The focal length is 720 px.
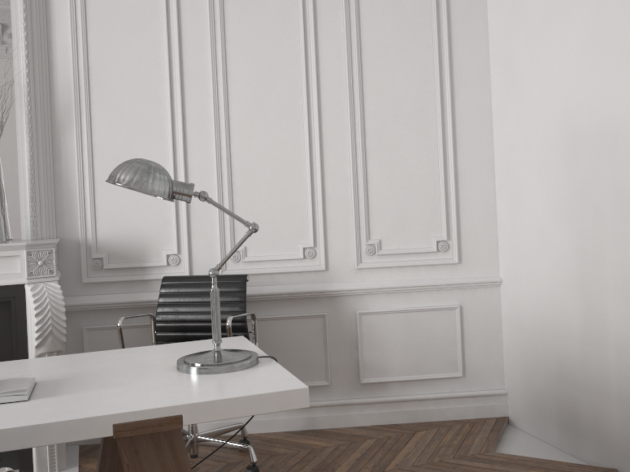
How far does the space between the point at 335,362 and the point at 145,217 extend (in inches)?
52.6

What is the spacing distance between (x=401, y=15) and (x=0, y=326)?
2.70 metres

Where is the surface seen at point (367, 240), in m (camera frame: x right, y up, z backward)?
(0.30, -0.03, -4.06)

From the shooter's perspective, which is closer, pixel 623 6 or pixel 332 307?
pixel 623 6

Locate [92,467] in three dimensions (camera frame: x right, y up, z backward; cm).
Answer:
(-111, -115, -369)

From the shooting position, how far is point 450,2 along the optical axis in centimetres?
402

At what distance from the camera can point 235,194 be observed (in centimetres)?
403

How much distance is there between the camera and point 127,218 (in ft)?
13.2

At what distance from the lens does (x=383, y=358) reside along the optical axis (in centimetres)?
409

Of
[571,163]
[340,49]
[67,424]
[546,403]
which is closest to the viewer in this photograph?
[67,424]

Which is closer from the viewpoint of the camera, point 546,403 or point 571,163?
point 571,163

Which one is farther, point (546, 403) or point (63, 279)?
point (63, 279)

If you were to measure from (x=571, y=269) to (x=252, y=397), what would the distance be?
2050mm

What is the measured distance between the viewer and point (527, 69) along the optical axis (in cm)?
370

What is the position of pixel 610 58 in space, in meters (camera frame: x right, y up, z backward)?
(1.31, 0.78, -3.10)

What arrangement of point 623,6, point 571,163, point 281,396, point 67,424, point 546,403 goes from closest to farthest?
point 67,424, point 281,396, point 623,6, point 571,163, point 546,403

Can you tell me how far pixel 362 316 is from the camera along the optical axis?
407cm

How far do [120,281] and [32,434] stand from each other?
219cm

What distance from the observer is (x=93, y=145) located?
3989mm

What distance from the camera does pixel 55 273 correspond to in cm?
364

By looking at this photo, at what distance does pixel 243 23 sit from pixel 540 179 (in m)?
1.83

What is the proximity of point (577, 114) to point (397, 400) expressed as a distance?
1.84 metres

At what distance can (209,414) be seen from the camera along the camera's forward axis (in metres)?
2.00
